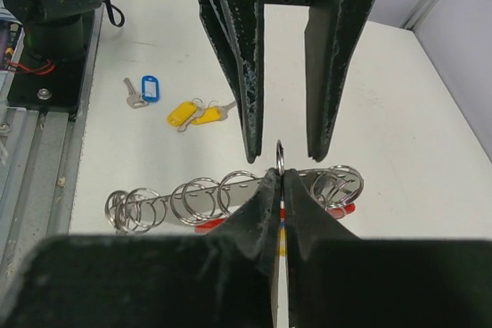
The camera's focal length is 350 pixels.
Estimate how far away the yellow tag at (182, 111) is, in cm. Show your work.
Physical size ≈ 4.4 cm
Opposite edges: (169, 124), (193, 103)
Size in the image = sqrt((193 - 169)^2 + (124 - 103)^2) = 32 px
Distance = focal length * physical size / size in the image = 350 * 4.4 / 32 = 48.1 cm
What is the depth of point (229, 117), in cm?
49.7
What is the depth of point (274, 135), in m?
0.511
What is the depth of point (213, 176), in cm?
43.3
